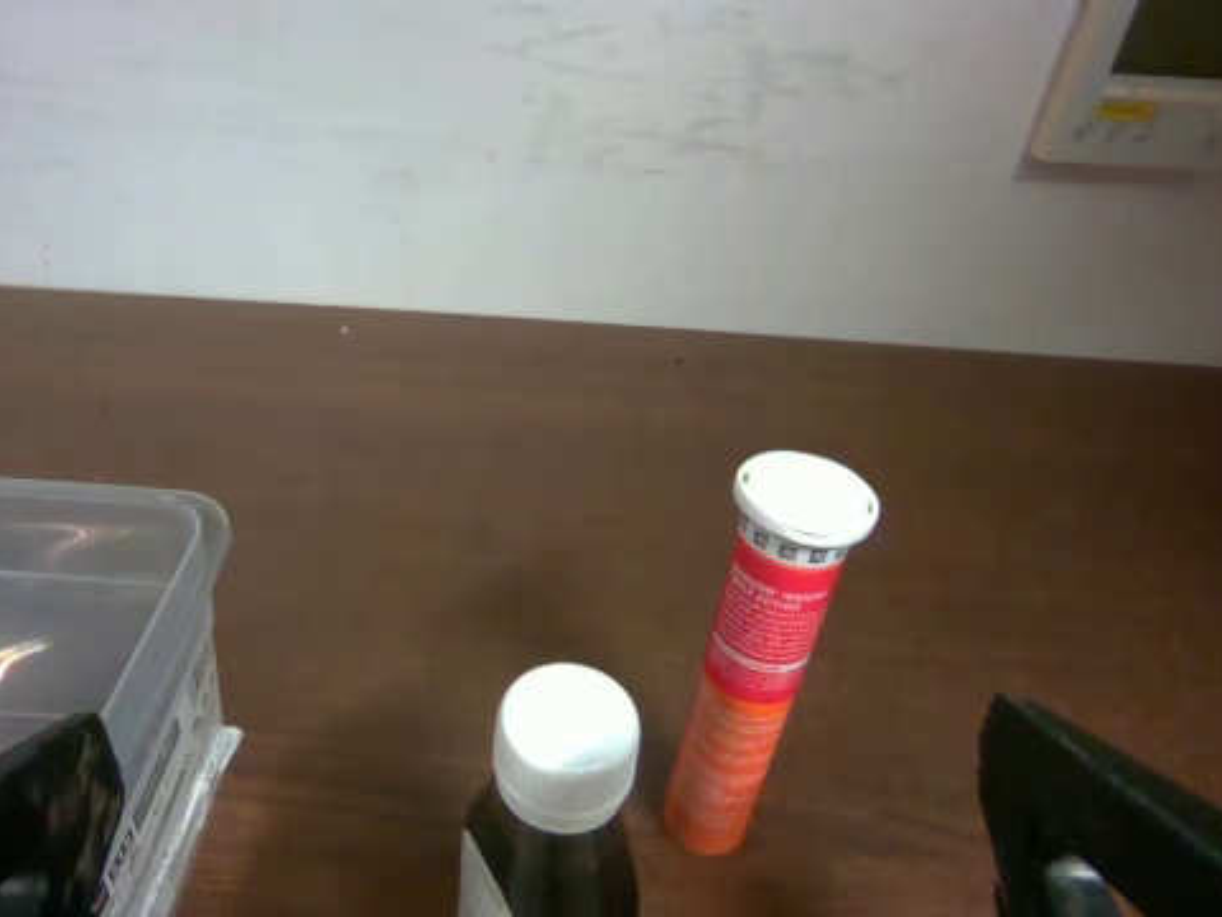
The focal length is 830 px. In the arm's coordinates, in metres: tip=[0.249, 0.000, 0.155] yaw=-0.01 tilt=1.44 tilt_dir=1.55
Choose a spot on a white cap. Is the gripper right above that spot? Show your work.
White cap: pixel (568, 724)
Spot straight below the gripper: below the picture
Error right in the picture ~ 0.015 m
Error up in the picture ~ 0.049 m
Picture right, in the arm's axes = (cos(yaw), sin(yaw)) = (cos(-0.01), sin(-0.01)) = (1.000, -0.010)
Picture up, in the arm's axes = (-sin(yaw), cos(yaw)) = (0.010, 1.000)
Move = error right * picture right + error up * picture up = 0.015 * (1.000, -0.010) + 0.049 * (0.010, 1.000) = (0.015, 0.049) m
New position = tip + move = (0.249, 0.000) + (0.015, 0.049) = (0.264, 0.049) m
Distance to move = sqrt(0.015**2 + 0.049**2) = 0.051 m
Lined up (within 0.02 m)? 0.051 >= 0.02, so no
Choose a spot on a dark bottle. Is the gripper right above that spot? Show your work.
Dark bottle: pixel (548, 864)
Spot straight below the gripper: below the picture
Error right in the picture ~ 0.012 m
Error up in the picture ~ 0.036 m
Picture right, in the arm's axes = (cos(yaw), sin(yaw)) = (cos(-0.01), sin(-0.01)) = (1.000, -0.010)
Picture up, in the arm's axes = (-sin(yaw), cos(yaw)) = (0.010, 1.000)
Move = error right * picture right + error up * picture up = 0.012 * (1.000, -0.010) + 0.036 * (0.010, 1.000) = (0.012, 0.036) m
New position = tip + move = (0.249, 0.000) + (0.012, 0.036) = (0.261, 0.036) m
Distance to move = sqrt(0.012**2 + 0.036**2) = 0.038 m
Lined up (within 0.02 m)? 0.038 >= 0.02, so no
